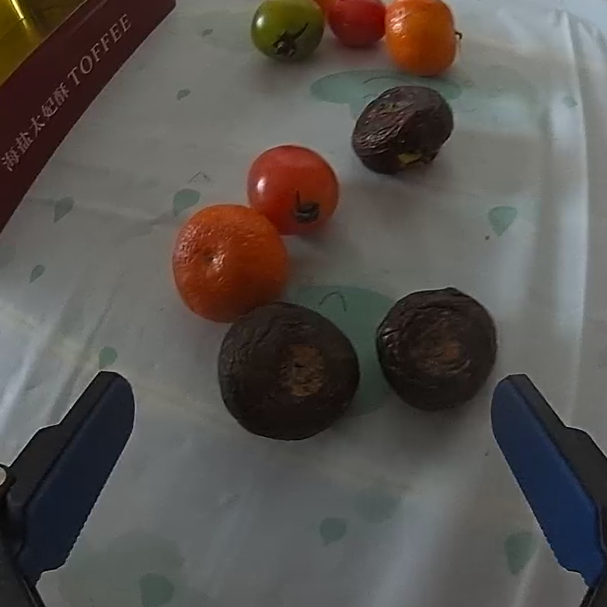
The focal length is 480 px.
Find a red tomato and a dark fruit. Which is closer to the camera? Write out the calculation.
Red tomato: pixel (294, 189), depth ~ 15.6 cm
Dark fruit: pixel (290, 375), depth ~ 12.3 cm
Compare the depths: 12.3 < 15.6
Closer to the camera: dark fruit
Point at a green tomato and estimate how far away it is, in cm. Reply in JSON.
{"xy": [285, 30], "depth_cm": 21.1}
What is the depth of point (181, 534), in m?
0.122
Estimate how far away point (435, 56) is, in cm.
19.8
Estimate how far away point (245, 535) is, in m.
0.121
